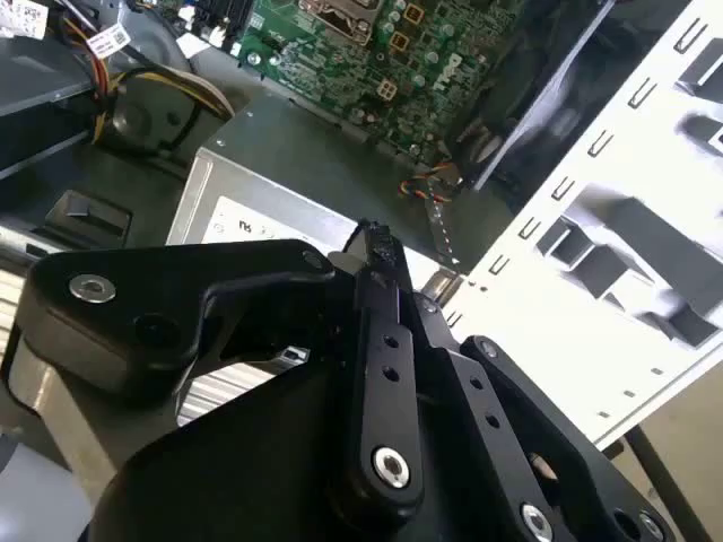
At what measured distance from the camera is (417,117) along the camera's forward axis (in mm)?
330

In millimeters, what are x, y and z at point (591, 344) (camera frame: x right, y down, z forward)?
(241, 78, 463)

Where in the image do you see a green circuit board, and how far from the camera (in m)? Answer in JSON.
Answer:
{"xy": [351, 58], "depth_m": 0.310}

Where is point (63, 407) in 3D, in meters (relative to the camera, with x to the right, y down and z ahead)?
(-0.044, 0.021, 0.066)

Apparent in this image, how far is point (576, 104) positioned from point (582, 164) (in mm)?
25

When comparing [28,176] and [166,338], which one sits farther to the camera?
[28,176]

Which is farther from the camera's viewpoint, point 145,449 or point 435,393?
point 435,393

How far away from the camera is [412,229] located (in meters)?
0.248

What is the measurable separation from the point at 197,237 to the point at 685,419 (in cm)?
209.9

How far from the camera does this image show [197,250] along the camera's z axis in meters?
0.093

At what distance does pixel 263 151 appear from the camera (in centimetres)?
23.1

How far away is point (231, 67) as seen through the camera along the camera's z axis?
1.057 ft

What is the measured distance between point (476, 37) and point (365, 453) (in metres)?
0.312

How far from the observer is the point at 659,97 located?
0.562 ft

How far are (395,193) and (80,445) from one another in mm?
241

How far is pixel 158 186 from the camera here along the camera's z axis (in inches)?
13.79

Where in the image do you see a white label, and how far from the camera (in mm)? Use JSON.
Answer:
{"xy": [232, 223], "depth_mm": 219}

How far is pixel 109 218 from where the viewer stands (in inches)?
8.82

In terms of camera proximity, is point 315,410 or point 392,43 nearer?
point 315,410
